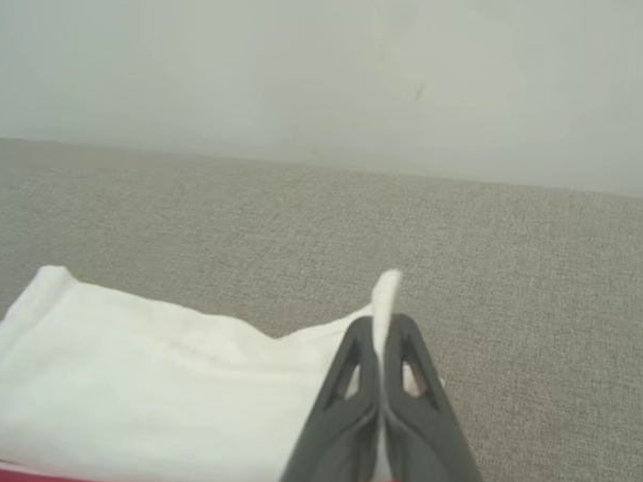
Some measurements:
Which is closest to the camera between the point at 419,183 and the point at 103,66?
the point at 419,183

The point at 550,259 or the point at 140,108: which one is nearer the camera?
the point at 550,259

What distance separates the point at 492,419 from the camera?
20.0 cm

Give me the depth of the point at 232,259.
31.8 cm

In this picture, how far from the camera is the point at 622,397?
19.7 cm

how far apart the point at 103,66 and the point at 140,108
5.7 cm

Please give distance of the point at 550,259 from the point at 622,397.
10.0 cm

